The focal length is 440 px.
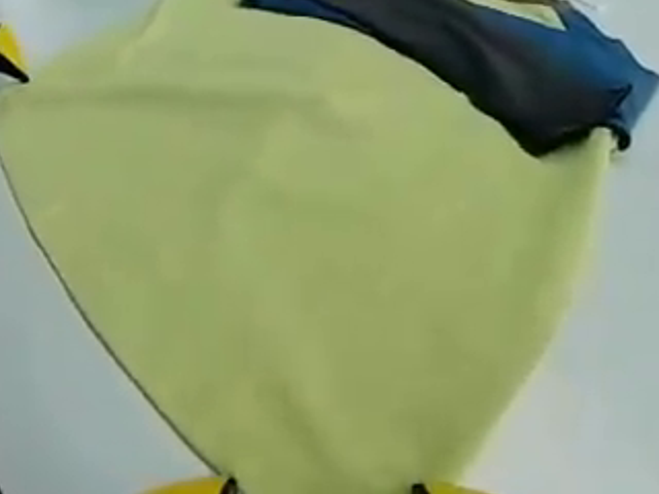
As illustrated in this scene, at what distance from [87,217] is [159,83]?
0.100 metres

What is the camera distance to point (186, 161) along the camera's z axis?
0.615 feet

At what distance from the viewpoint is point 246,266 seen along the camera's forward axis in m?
0.155

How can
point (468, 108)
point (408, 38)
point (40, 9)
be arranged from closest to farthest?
point (468, 108) < point (408, 38) < point (40, 9)

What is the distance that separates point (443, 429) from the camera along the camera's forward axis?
12.1cm

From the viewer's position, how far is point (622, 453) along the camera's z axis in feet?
0.369

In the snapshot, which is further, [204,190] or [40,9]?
[40,9]

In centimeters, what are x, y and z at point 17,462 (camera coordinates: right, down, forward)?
(-11.1, 7.4, 11.0)

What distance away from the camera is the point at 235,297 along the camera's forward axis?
14.8 cm

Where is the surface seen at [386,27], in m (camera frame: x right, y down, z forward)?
(0.037, -0.142, 0.254)

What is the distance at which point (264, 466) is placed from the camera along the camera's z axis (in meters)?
0.115

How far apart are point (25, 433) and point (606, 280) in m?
0.232

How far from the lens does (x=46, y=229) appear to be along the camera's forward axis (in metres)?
0.168

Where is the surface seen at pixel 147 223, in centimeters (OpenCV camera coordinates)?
(-7.5, -1.1, 16.8)

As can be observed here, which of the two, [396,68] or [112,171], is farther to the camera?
[396,68]

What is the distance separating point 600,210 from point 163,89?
0.235m

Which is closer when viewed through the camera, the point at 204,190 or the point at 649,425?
the point at 649,425

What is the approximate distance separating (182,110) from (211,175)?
2.21 inches

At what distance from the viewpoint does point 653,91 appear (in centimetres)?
24.0

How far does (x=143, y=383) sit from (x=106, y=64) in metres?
0.226

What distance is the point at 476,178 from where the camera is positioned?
18.1 centimetres

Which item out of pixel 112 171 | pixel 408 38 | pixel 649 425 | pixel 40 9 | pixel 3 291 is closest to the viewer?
pixel 649 425

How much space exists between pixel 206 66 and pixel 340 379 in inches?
7.75
